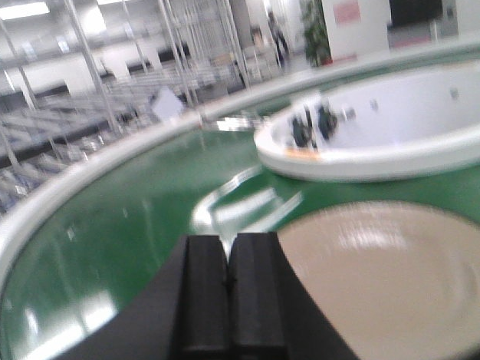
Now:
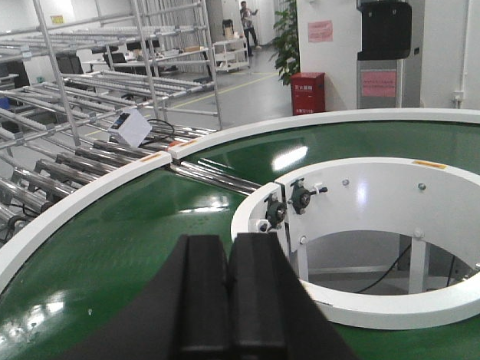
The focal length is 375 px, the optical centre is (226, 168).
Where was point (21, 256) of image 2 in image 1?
[63, 190]
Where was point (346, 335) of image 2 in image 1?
[369, 185]
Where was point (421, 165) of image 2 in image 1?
[451, 69]
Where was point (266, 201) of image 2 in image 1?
[290, 123]
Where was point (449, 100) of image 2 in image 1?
out of view
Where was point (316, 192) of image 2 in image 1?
[343, 116]
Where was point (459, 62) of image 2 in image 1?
out of view
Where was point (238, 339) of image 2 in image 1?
on the gripper
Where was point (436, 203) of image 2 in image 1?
[472, 105]
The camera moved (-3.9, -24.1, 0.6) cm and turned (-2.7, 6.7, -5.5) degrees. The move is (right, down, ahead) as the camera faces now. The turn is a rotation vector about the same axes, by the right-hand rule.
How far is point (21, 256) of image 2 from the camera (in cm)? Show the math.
Same point in image 1: (63, 190)
Lens distortion: small
Corrected for the turn = (63, 190) rotated by (2.7, -6.7, 5.5) degrees = (7, 154)
Parallax in y = 154 - 256 = -102 px
Pixels from centre = 154 - 168 = -14 px
Depth = (focal length · move down - pixels from centre · move ahead) / parallax = (375 · (-24.1) - (-14) · 0.6) / (-102) = (-9037.5 - (-8.4)) / (-102) = -9029.1 / (-102) = 88.5 cm
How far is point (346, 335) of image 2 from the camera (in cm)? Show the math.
Same point in image 1: (369, 185)
Lens distortion: small
Corrected for the turn = (369, 185) rotated by (2.7, -6.7, 5.5) degrees = (319, 178)
Parallax in y = 178 - 335 = -157 px
Pixels from centre = 178 - 168 = 10 px
Depth = (focal length · move down - pixels from centre · move ahead) / parallax = (375 · (-24.1) - 10 · 0.6) / (-157) = (-9037.5 - 6) / (-157) = -9043.5 / (-157) = 57.6 cm
